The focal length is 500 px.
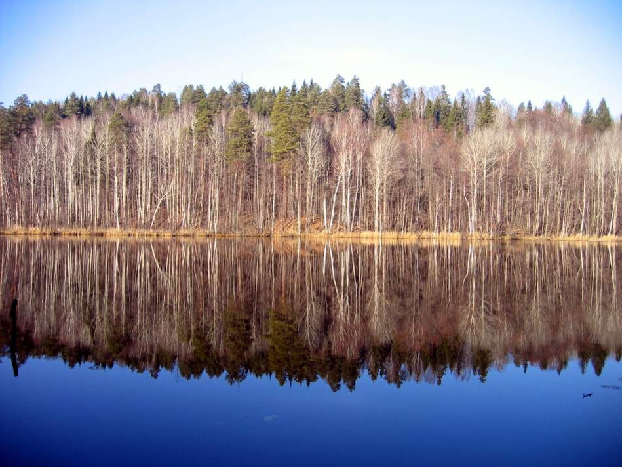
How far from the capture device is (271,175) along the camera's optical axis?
197 feet

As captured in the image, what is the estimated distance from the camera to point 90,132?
6056 cm

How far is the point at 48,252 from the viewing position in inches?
1226

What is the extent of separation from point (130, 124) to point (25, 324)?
200 ft

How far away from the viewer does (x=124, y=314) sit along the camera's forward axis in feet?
46.4

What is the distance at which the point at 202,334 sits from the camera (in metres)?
12.1

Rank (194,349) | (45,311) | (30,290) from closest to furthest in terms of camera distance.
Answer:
1. (194,349)
2. (45,311)
3. (30,290)

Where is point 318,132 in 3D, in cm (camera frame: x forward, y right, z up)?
(5781, 91, 1164)

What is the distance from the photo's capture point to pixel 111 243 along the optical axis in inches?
1609

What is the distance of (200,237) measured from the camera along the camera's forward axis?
52750mm

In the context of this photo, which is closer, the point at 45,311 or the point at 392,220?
the point at 45,311

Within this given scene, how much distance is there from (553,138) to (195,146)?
43.2 metres

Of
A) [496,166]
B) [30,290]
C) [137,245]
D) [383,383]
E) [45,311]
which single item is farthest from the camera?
[496,166]

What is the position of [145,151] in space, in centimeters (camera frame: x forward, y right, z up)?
(5981, -1985, 977)

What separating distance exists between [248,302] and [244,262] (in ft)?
38.5

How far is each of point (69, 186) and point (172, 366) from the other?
5635 centimetres

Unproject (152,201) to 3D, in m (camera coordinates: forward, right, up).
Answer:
(65.50, -20.80, 4.25)

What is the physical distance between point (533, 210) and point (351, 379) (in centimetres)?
5823

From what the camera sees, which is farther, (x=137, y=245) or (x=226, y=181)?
(x=226, y=181)

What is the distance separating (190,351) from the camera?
1083cm

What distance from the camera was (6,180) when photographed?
62.3 meters

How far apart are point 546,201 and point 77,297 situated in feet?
179
